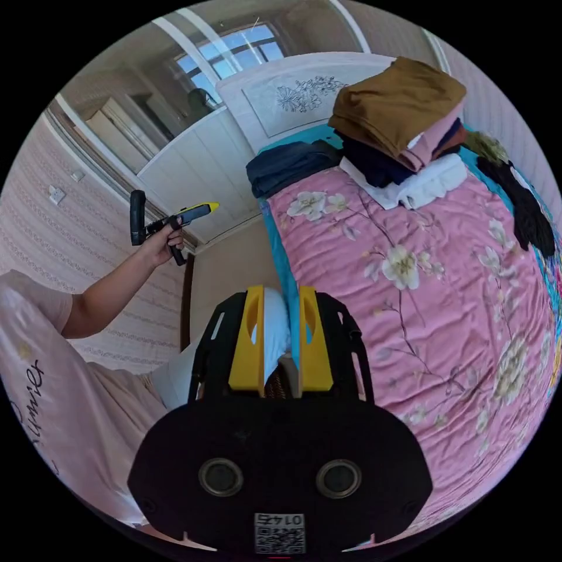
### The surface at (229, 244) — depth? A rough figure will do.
51 inches

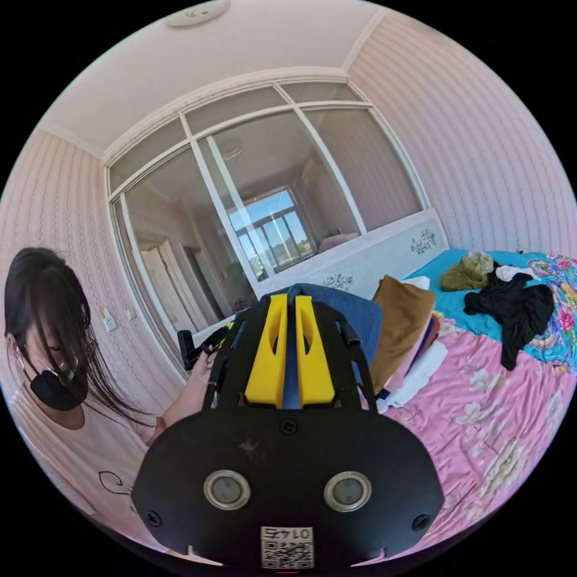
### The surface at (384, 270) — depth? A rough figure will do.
43 inches

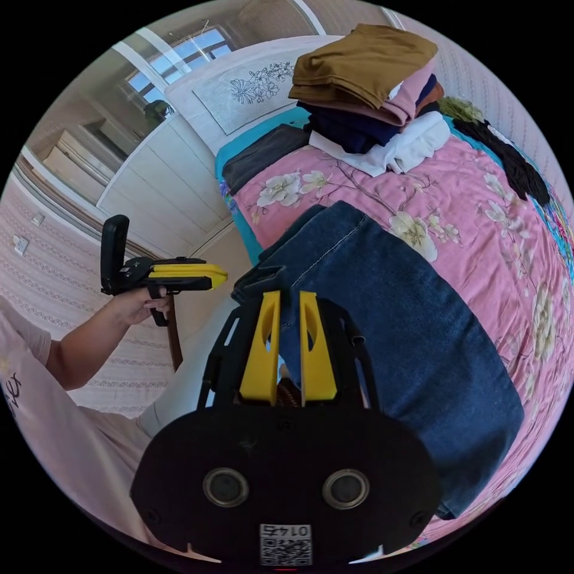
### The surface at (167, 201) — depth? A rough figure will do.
31 inches

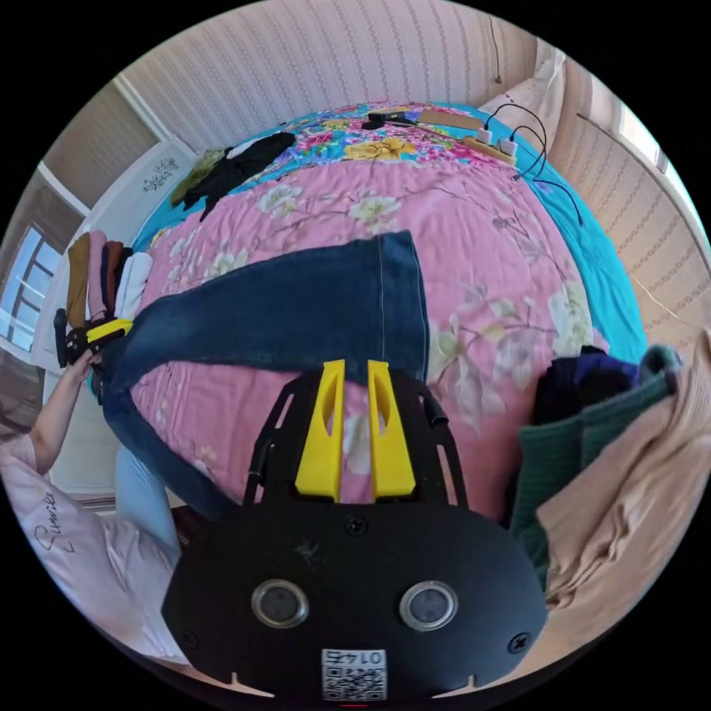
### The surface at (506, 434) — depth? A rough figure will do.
7 inches

